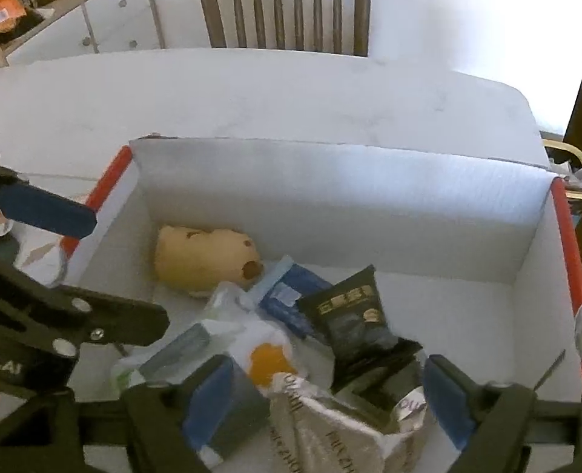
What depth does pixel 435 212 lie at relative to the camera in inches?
10.80

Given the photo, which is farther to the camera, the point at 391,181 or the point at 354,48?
the point at 354,48

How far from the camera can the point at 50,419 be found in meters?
0.074

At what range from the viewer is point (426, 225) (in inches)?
11.18

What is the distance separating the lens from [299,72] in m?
0.550

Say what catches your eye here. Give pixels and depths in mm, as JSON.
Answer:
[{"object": "white cardboard box", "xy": [341, 203], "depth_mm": 288}, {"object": "black snack packet", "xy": [353, 318], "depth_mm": 249}, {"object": "sideboard", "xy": [99, 15], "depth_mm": 1034}, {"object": "yellow plush toy", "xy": [201, 257], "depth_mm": 298}, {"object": "blue packet", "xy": [289, 297], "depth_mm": 301}, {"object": "silvery packet", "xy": [335, 439], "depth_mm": 201}]

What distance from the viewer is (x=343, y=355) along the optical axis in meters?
0.242

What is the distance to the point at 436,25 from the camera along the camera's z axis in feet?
3.514

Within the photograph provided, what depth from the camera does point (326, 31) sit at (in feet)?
3.742

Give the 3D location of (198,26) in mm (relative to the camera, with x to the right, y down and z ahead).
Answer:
(-294, -651, 1280)

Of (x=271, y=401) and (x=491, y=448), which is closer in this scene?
(x=491, y=448)

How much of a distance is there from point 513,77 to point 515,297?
1.053 meters

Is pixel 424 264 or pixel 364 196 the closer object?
pixel 364 196

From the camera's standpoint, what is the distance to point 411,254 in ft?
1.003

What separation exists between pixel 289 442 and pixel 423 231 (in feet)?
0.520

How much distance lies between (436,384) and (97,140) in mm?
499

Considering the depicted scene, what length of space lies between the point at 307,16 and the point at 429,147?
2.836 ft

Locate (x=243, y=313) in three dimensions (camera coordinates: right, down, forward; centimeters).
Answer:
(-2.9, 4.5, 26.5)
